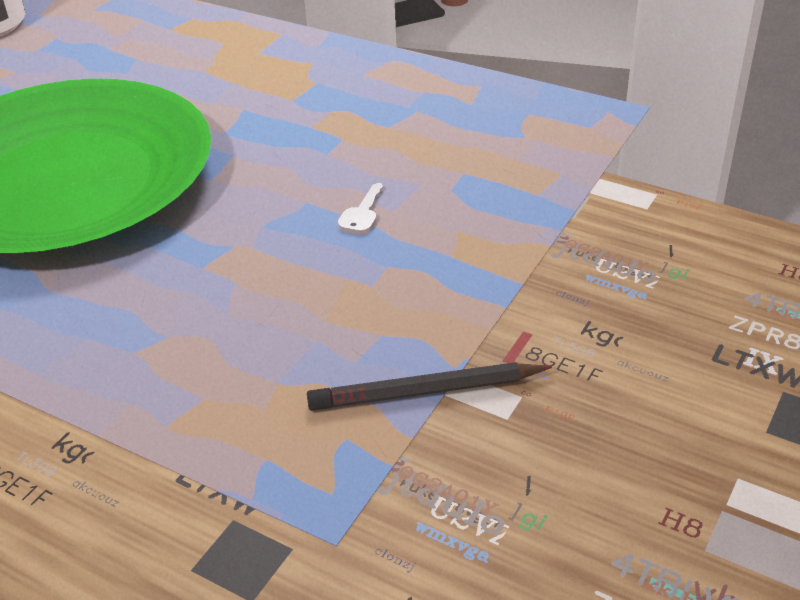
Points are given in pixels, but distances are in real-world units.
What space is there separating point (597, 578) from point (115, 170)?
401 millimetres

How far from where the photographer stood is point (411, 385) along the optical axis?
0.51 metres

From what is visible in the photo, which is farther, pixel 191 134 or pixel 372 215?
pixel 191 134

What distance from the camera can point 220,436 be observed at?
0.50 metres

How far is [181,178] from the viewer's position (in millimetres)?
635

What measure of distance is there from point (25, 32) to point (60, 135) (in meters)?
0.17

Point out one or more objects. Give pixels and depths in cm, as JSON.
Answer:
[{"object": "key", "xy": [361, 214], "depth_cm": 62.4}]

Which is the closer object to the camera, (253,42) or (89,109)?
(89,109)

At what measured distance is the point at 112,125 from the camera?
704mm

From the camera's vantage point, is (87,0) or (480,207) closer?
(480,207)

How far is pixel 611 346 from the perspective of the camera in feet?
1.77

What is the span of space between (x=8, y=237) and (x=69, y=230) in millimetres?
34

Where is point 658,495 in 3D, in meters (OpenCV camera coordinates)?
(0.114, 0.086, 0.466)

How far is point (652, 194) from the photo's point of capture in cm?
63.5

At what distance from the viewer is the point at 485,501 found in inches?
18.41

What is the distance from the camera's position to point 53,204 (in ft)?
2.11

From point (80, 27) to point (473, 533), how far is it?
564mm

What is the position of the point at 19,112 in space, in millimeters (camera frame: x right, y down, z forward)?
(-255, -125, 706)
